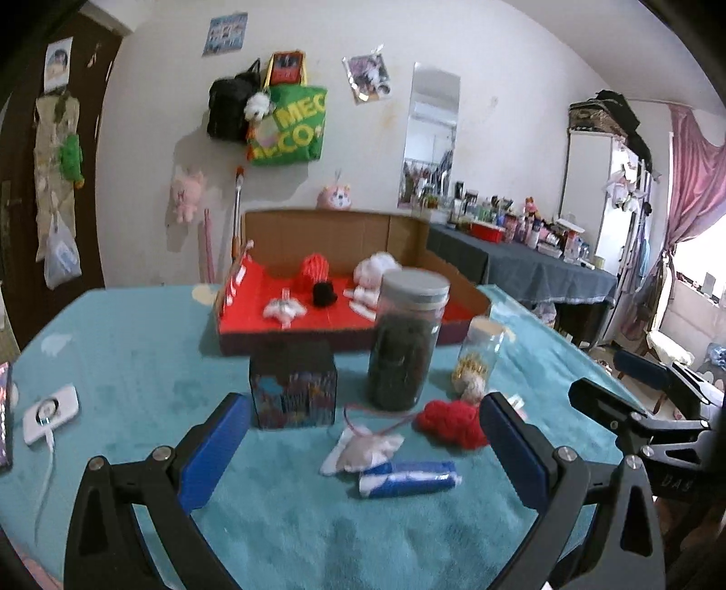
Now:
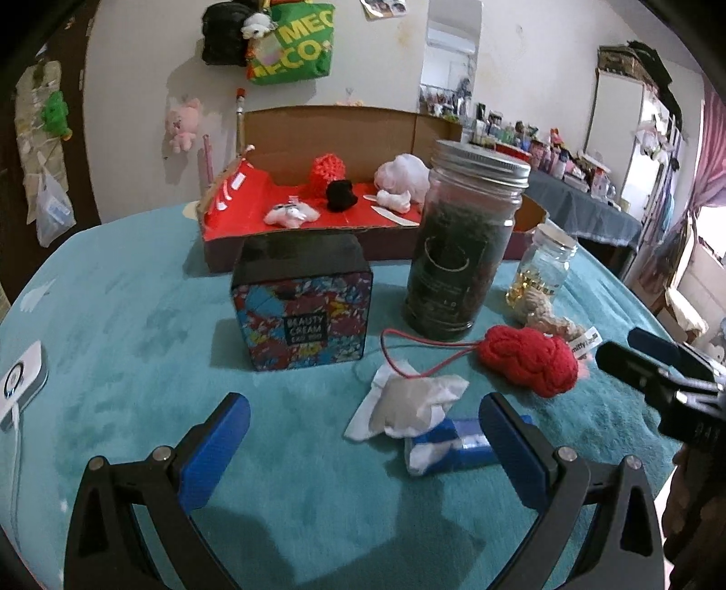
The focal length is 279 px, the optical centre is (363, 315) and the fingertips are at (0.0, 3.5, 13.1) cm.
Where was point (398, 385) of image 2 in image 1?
[355, 441]
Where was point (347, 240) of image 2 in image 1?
[322, 347]
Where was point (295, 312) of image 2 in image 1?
[288, 393]
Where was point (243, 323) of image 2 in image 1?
[255, 397]
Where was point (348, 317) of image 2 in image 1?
[323, 397]
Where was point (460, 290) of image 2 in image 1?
[401, 378]
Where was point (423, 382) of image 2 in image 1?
[371, 438]
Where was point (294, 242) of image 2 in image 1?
[287, 345]
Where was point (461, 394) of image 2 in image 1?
[398, 446]
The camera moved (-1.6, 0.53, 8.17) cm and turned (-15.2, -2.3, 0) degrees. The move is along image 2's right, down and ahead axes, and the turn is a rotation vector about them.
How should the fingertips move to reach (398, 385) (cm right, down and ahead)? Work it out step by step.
In image 1: (355, 441)
Lens distortion: small
Corrected for the turn = (355, 441) rotated by (15.2, 2.3, 0) degrees = (366, 360)
Parallax in x = 366 - 398 = -32 px
Pixels from centre = 366 - 363 = 3 px
Depth = (focal length * move right - pixels from centre * move ahead) / parallax = (279 * (-1.6) - 3 * 8.17) / (-32) = (-446.4 - 24.51) / (-32) = -470.91 / (-32) = 14.7 cm
Right of the camera = (x - centre x) * depth / focal length = (398 - 363) * 14.7 / 279 = 1.8 cm
Down from the camera = (y - centre y) * depth / focal length = (385 - 315) * 14.7 / 279 = 3.7 cm
From the fingertips = (right, down, depth) - fingertips = (1.8, 3.7, 14.7) - (0.0, 3.5, 13.1) = (1.8, 0.2, 1.6) cm
Between the fingers? maybe
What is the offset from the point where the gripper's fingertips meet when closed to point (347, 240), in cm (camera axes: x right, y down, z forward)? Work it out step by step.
In image 1: (322, 347)
Lens distortion: small
Corrected for the turn = (322, 347) rotated by (15.2, 2.3, 0) degrees = (333, 273)
Parallax in y = 273 - 240 = 33 px
Pixels from centre = 273 - 315 = -42 px
Depth = (focal length * move down - pixels from centre * move ahead) / parallax = (279 * 0.53 - (-42) * 8.17) / 33 = (147.87 - (-343.14)) / 33 = 491.01 / 33 = 14.9 cm
Right of the camera = (x - centre x) * depth / focal length = (347 - 363) * 14.9 / 279 = -0.9 cm
Down from the camera = (y - centre y) * depth / focal length = (240 - 315) * 14.9 / 279 = -4.0 cm
From the fingertips = (right, down, depth) - fingertips = (-0.9, -4.0, 14.9) - (0.0, 3.5, 13.1) = (-0.9, -7.5, 1.8) cm
Between the fingers? no
